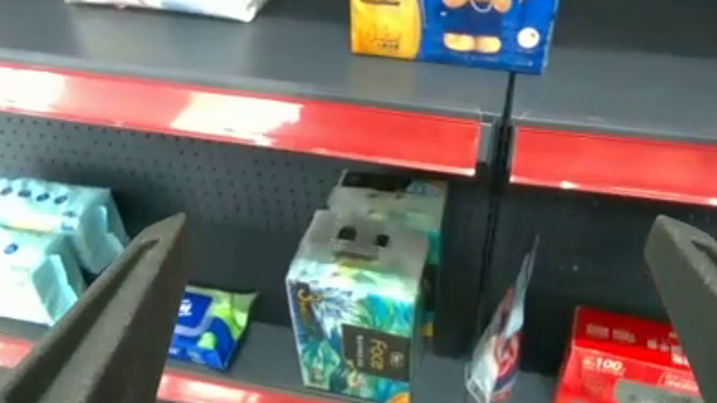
Kindly provide the distance between the spot at pixel (x=54, y=41) and the spot at pixel (x=169, y=147).
A: 55 cm B: 36 cm
B
Find the distance between the spot at pixel (x=521, y=217) and the spot at pixel (x=367, y=52).
A: 20 cm B: 38 cm
B
What's the depth to the spot at pixel (x=169, y=147)?
A: 347 cm B: 91 cm C: 679 cm D: 177 cm
B
